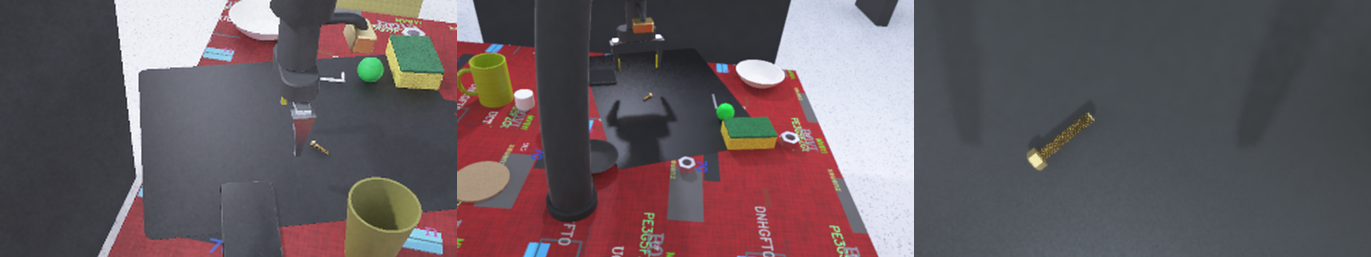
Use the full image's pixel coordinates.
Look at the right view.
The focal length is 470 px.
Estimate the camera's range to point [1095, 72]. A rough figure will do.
about 19 cm

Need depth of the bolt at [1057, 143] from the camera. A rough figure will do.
about 19 cm

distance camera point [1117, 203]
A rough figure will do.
about 19 cm

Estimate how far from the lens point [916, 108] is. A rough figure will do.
about 19 cm

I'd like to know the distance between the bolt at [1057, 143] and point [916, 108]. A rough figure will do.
about 6 cm

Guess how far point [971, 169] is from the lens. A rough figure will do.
about 19 cm

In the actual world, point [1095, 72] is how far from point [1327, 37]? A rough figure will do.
about 9 cm

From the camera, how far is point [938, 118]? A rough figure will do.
about 19 cm

